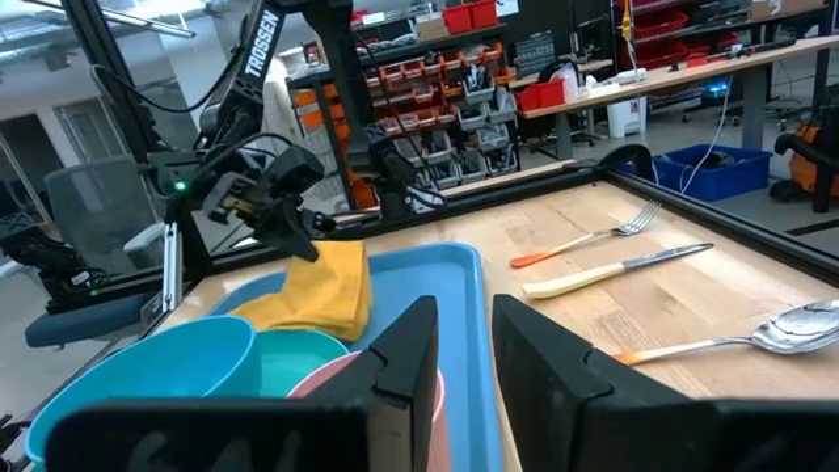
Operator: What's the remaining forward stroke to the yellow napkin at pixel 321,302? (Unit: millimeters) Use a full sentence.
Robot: Ignoring sideways offset, the yellow napkin at pixel 321,302 is ahead of the fingertips along the gripper's pointing direction by 305 mm.
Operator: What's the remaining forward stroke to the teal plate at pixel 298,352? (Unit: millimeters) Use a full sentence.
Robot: Ignoring sideways offset, the teal plate at pixel 298,352 is ahead of the fingertips along the gripper's pointing direction by 247 mm.
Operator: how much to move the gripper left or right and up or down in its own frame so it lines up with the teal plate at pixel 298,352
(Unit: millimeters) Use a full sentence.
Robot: To center the teal plate at pixel 298,352 on the tool axis, the gripper moves 130 mm left and 191 mm down.
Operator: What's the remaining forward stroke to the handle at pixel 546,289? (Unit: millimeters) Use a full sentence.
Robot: Ignoring sideways offset, the handle at pixel 546,289 is ahead of the fingertips along the gripper's pointing direction by 282 mm.
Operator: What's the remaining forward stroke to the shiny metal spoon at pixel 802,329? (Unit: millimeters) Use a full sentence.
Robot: Ignoring sideways offset, the shiny metal spoon at pixel 802,329 is ahead of the fingertips along the gripper's pointing direction by 150 mm.
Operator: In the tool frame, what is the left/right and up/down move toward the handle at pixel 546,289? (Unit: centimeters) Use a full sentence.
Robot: In the end effector's frame, pointing the fingers straight at the handle at pixel 546,289 calls for a shift of 11.3 cm right and 14.0 cm down.
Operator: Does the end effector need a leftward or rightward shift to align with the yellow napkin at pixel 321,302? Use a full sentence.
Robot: To reach the yellow napkin at pixel 321,302, the hand has to go left.
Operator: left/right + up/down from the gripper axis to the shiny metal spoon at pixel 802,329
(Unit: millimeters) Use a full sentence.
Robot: In the tool frame, pointing the fingers straight at the shiny metal spoon at pixel 802,329 calls for a shift of 249 mm right and 103 mm down.
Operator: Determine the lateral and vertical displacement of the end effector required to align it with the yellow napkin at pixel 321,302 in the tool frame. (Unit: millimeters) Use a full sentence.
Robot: In the gripper's frame, pointing the fingers straight at the yellow napkin at pixel 321,302 calls for a shift of 118 mm left and 168 mm down.
